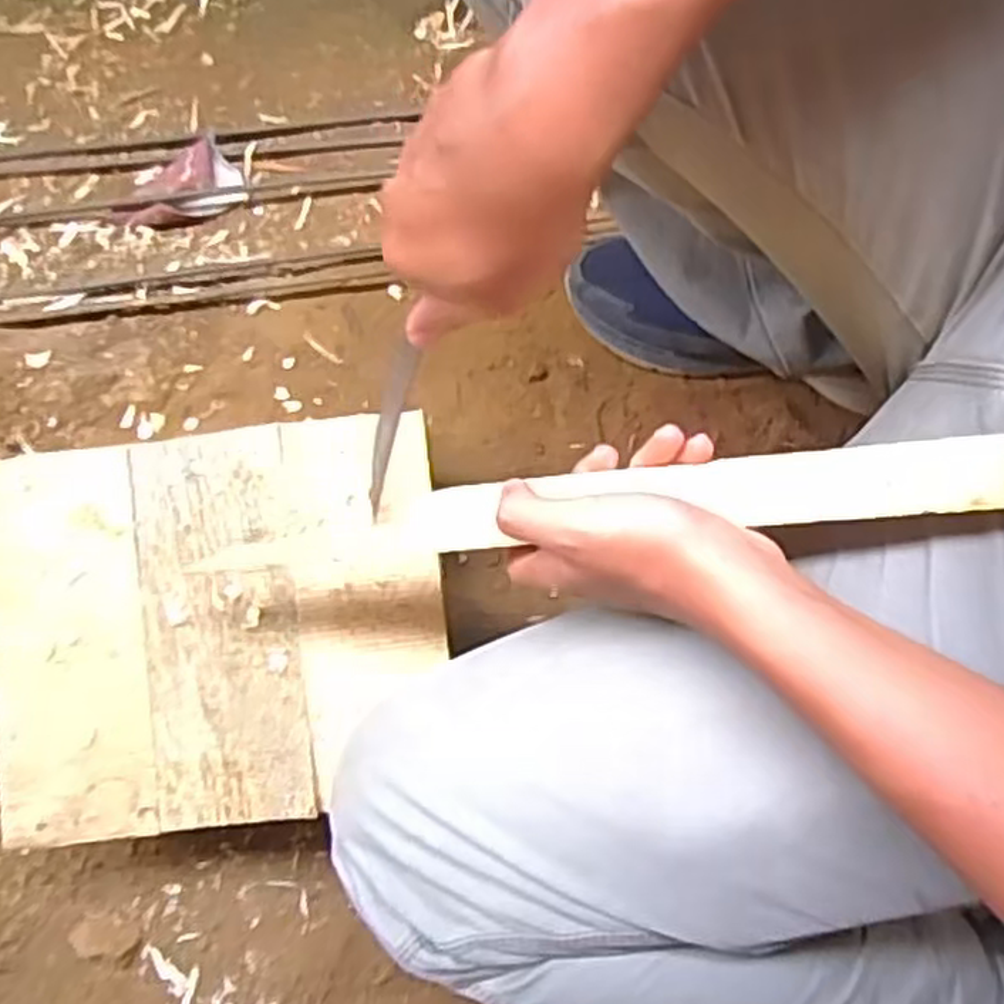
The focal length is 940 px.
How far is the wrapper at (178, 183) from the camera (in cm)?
81.5
